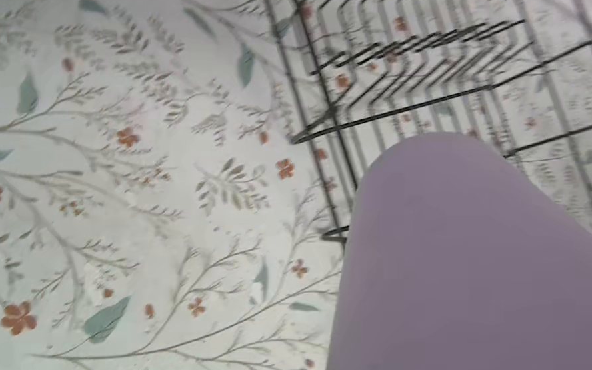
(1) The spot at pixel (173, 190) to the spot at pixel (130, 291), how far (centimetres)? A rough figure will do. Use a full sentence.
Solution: The spot at pixel (173, 190) and the spot at pixel (130, 291) sit about 7 centimetres from each other.
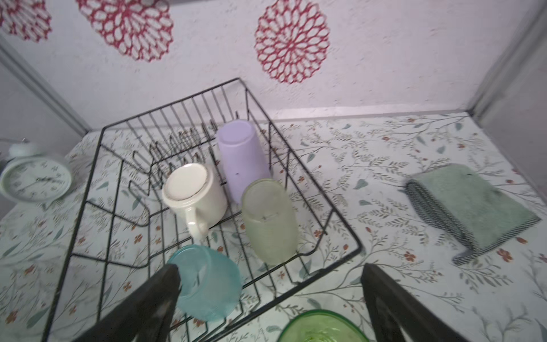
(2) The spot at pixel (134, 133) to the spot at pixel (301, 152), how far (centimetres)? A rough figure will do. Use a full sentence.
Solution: The spot at pixel (134, 133) and the spot at pixel (301, 152) sit about 52 centimetres from each other.
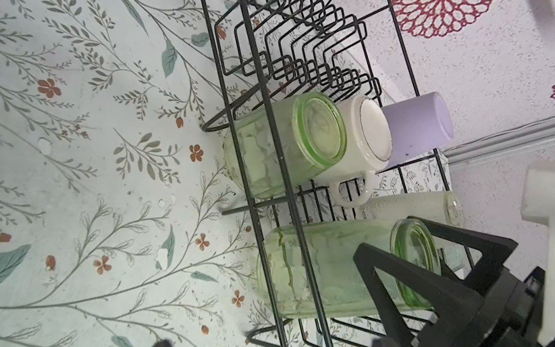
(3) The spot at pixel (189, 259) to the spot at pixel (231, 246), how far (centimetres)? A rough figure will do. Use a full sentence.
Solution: The spot at pixel (189, 259) and the spot at pixel (231, 246) sit about 5 centimetres from each other.
